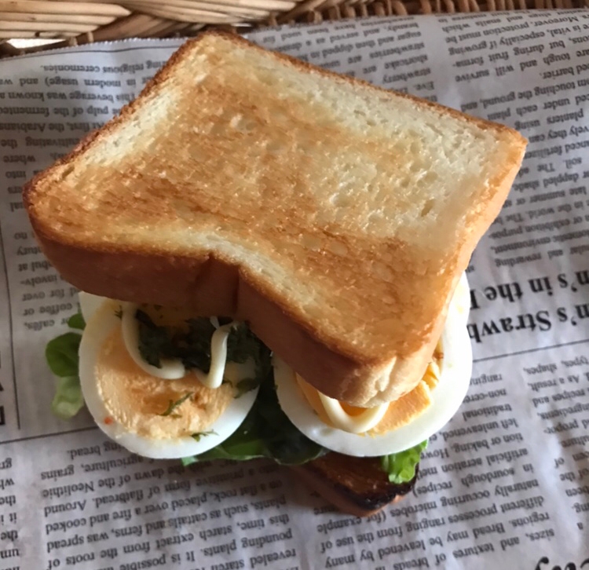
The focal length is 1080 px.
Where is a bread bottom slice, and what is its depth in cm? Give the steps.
Pixel: (353, 482)
Opposite edges: (291, 468), (406, 493)
Span in the image = √((406 - 291)² + (493 - 468)²) = 118 px
Actual span ≈ 3.3 cm
Depth = focal length · actual span / span in the image = 1080 · 3.3 / 118 = 30.2 cm
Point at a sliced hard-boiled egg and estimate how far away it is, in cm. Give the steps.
Pixel: (419, 400)
Opposite edges: (303, 432), (471, 363)
Span in the image = √((471 - 303)² + (432 - 363)²) = 182 px
Actual span ≈ 4.9 cm
Depth = focal length · actual span / span in the image = 1080 · 4.9 / 182 = 29.1 cm
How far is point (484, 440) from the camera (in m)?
0.319
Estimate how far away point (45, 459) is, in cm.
30.7
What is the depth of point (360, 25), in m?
0.370
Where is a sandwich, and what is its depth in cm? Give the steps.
Pixel: (271, 268)
Opposite edges: (31, 224), (467, 299)
Span in the image = √((467 - 31)² + (299 - 224)²) = 442 px
Actual span ≈ 11.7 cm
Depth = focal length · actual span / span in the image = 1080 · 11.7 / 442 = 28.6 cm
